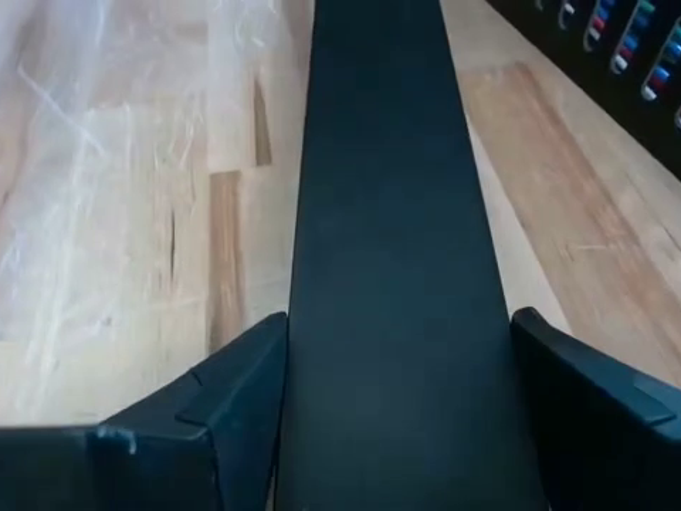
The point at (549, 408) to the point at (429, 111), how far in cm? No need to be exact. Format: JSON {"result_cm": 8}
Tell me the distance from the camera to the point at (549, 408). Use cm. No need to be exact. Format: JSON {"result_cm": 8}
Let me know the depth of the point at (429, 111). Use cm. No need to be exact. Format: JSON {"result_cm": 12}
